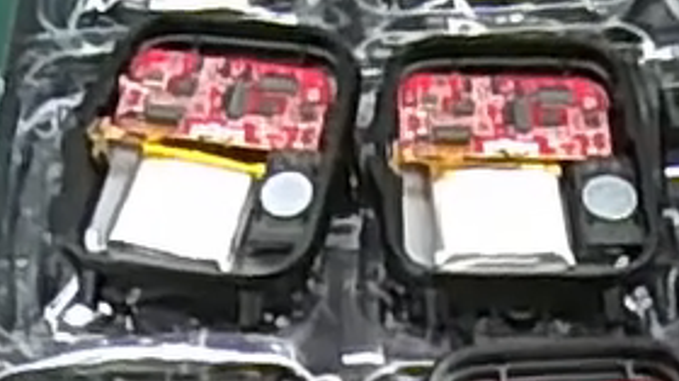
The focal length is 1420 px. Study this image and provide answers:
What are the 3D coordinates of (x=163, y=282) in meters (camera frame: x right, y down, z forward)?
(-0.024, 0.012, 0.191)

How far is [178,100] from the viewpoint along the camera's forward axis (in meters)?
0.20

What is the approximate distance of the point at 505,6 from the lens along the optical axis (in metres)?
0.23

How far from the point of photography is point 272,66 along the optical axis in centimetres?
20.7

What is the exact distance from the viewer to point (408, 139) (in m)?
0.20

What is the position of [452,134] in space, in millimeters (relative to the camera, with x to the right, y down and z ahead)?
(16, -8, 201)

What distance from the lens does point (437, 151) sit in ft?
0.65

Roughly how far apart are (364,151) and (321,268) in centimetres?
1.8

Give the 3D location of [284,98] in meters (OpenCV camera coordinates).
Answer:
(-0.008, -0.013, 0.204)

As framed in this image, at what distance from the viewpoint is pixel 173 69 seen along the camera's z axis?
208 mm

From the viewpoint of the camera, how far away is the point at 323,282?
201 mm

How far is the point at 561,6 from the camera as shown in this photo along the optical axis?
226 mm

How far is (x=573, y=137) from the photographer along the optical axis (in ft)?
0.66
